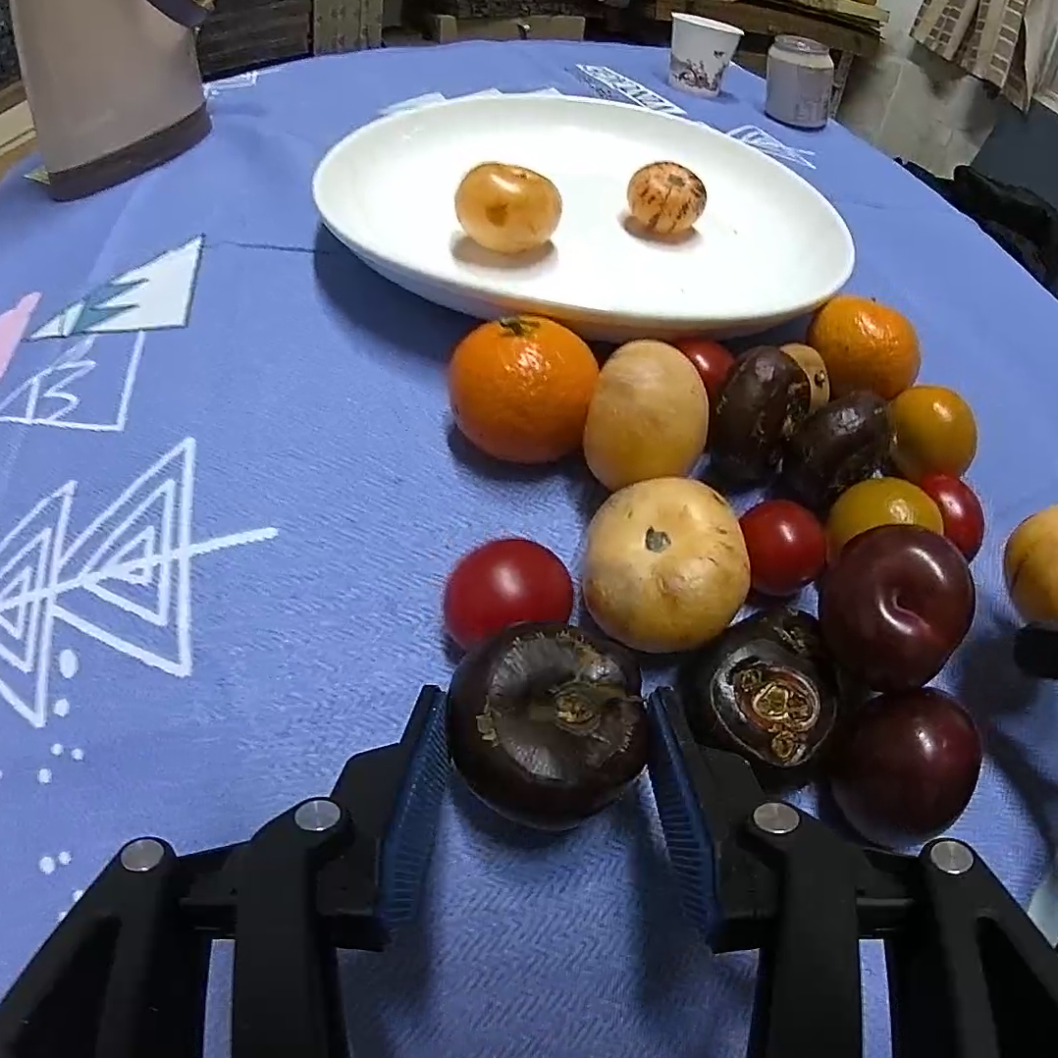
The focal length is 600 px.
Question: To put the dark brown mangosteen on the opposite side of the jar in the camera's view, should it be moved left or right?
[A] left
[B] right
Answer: [B] right

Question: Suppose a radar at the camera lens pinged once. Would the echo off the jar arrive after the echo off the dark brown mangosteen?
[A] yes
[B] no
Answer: [A] yes

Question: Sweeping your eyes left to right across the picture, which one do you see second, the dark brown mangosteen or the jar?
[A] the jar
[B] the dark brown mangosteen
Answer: [A] the jar

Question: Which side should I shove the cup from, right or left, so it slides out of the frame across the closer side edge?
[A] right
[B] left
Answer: [B] left

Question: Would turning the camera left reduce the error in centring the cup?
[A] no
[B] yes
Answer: [A] no

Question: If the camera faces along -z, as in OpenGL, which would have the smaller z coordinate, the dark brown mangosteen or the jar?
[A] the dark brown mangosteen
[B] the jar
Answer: [B] the jar

